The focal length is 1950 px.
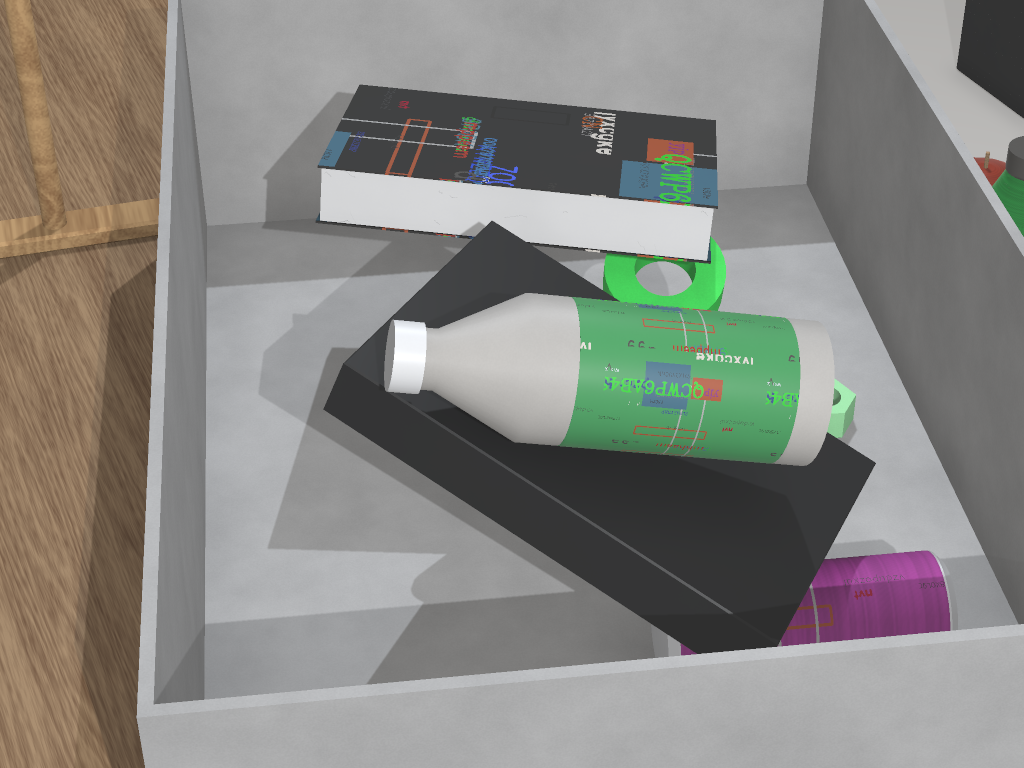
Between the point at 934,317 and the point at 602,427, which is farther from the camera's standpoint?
the point at 934,317

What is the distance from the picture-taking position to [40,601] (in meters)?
0.963

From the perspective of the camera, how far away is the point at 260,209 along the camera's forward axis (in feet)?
4.063

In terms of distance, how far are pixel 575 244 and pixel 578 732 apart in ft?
1.138

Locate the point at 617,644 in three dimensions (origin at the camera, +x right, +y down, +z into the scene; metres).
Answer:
(0.050, 0.124, 0.931)

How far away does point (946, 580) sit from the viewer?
2.919 ft

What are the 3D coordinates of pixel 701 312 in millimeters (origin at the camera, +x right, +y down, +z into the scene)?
(80, -30, 825)

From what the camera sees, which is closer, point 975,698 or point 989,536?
point 975,698

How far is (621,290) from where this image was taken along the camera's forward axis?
101.3 centimetres

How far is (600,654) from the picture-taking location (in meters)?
0.926

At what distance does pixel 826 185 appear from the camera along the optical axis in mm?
1228

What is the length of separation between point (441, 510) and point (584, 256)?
0.257 metres

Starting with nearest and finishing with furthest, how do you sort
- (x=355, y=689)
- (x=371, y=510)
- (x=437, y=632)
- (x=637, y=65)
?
(x=355, y=689) → (x=437, y=632) → (x=371, y=510) → (x=637, y=65)

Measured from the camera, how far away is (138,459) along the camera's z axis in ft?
3.455

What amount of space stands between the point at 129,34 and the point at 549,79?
41.1 cm

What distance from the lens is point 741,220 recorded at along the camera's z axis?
4.072ft

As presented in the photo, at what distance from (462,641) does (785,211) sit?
17.33 inches
